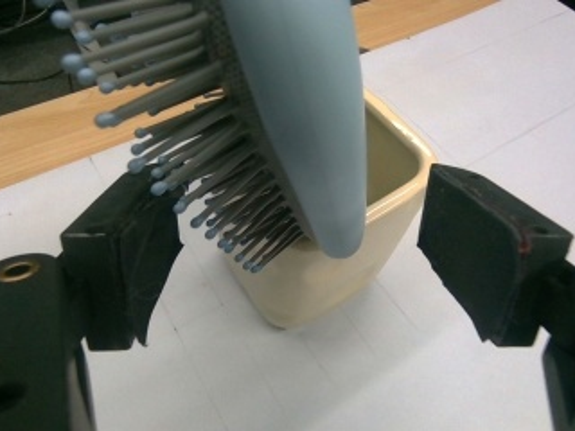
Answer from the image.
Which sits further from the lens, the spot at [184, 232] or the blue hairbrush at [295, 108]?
The spot at [184, 232].
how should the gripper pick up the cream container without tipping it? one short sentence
Open the jaws wide, close them gently on opposite sides of its walls, and lift straight up.
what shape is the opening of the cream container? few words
Square-ish with rounded corners
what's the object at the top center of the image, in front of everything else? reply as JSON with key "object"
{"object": "hairbrush"}
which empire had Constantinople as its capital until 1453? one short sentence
The Byzantine Empire had Constantinople as its capital until 1453.
